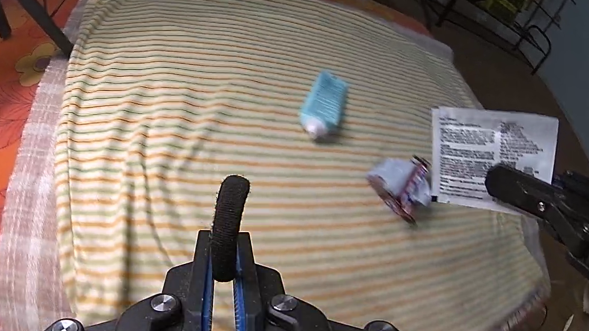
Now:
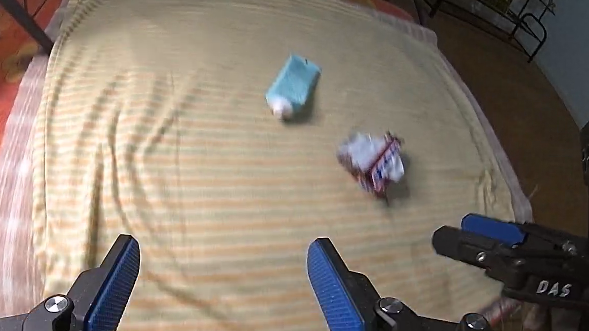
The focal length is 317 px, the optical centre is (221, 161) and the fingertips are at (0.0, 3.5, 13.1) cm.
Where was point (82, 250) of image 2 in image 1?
[117, 277]
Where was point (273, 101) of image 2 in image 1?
[306, 119]
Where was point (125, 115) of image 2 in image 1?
[155, 130]
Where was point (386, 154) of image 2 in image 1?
[414, 178]
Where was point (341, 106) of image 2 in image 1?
[370, 126]
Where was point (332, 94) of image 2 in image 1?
[360, 113]
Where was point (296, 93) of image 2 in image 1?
[328, 111]
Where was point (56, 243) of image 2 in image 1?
[86, 269]
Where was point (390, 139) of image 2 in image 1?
[417, 162]
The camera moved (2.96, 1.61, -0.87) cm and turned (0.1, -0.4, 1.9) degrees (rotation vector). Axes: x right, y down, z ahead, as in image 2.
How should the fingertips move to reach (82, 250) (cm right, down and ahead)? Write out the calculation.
Match in image 1: (117, 277)
Lens distortion: too large to triangulate
Depth by eye ≈ 18.7 cm
Right of the camera ≈ -9.1 cm
Down from the camera ≈ 5.8 cm
From the fingertips = (right, down, depth) − fingertips = (-9.1, 5.8, 18.7) − (0.0, 3.5, 13.1) = (-9.1, 2.3, 5.6) cm
Between the fingers? no
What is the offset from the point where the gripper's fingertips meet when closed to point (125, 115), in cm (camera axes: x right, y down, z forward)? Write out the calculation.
Match in image 1: (155, 130)
Lens distortion: too large to triangulate
Depth by eye ≈ 26.0 cm
Right of the camera ≈ -8.2 cm
Down from the camera ≈ -3.9 cm
From the fingertips = (right, down, depth) − fingertips = (-8.2, -3.9, 26.0) − (0.0, 3.5, 13.1) = (-8.2, -7.4, 12.9) cm
Between the fingers? no
